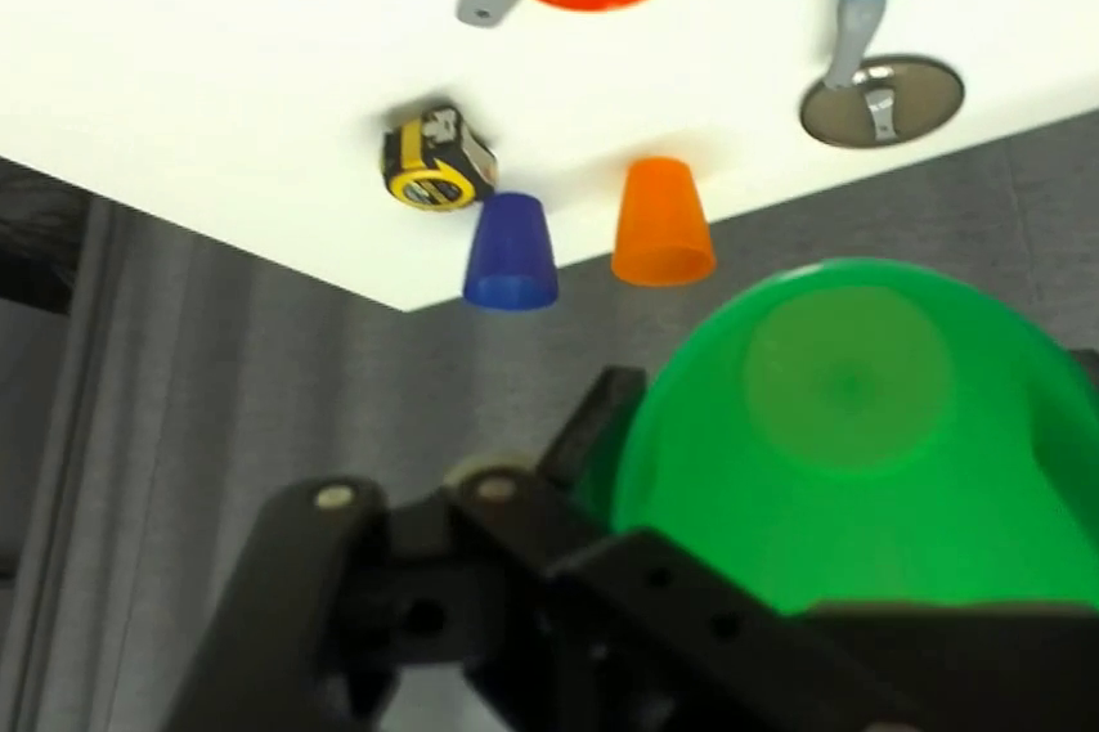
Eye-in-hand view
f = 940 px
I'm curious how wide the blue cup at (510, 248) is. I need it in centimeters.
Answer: Approximately 6.4cm.
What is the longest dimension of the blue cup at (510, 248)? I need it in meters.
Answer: Approximately 0.095m.
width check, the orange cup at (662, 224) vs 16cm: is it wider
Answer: No.
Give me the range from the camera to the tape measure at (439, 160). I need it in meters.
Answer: Approximately 0.626m.
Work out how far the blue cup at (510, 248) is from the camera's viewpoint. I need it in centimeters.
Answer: Approximately 73.4cm.
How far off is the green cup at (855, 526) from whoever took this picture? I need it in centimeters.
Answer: Approximately 16.1cm.
